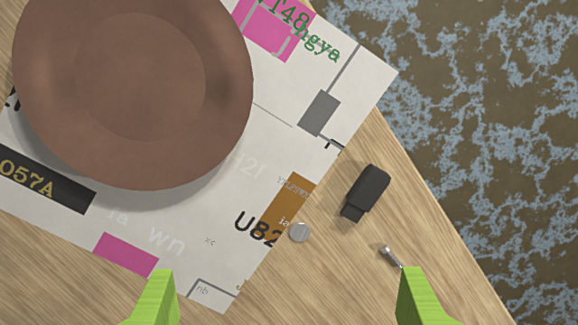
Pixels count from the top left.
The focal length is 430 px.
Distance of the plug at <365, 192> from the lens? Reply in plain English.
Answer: 412 millimetres.
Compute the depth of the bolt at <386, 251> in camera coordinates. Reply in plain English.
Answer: Approximately 445 millimetres.
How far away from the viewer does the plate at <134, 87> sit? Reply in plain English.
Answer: That's 375 millimetres.
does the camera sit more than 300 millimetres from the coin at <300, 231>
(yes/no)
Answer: yes
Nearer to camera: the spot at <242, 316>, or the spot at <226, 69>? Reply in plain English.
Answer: The spot at <226, 69>, by the look of it.
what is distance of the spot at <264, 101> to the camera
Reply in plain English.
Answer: It's about 391 millimetres away.
